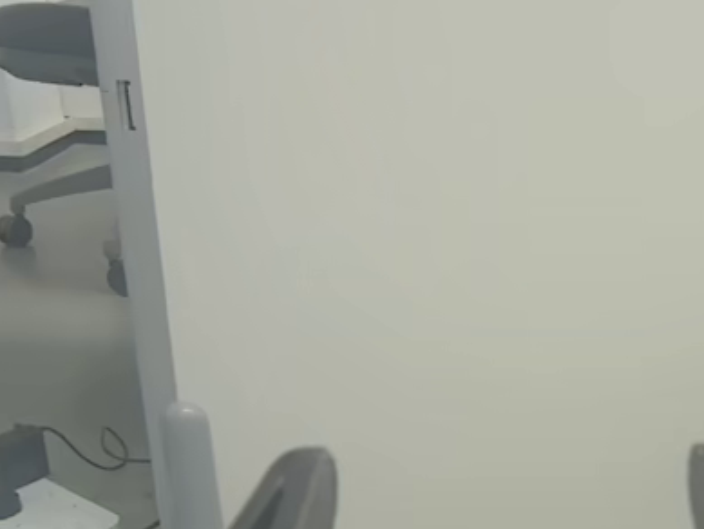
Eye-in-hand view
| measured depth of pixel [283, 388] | 77.6 cm |
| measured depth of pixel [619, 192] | 69.1 cm |
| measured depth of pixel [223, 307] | 75.7 cm |
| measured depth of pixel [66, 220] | 230.6 cm |
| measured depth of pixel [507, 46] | 66.7 cm |
